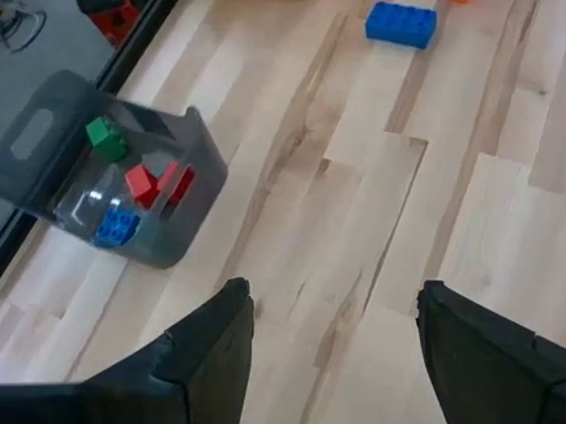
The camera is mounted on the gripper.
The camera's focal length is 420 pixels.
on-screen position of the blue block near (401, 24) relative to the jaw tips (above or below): above
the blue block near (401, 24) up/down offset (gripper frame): 0.10 m up
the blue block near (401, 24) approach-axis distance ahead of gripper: 0.36 m
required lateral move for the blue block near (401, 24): right
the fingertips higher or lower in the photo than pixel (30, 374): higher
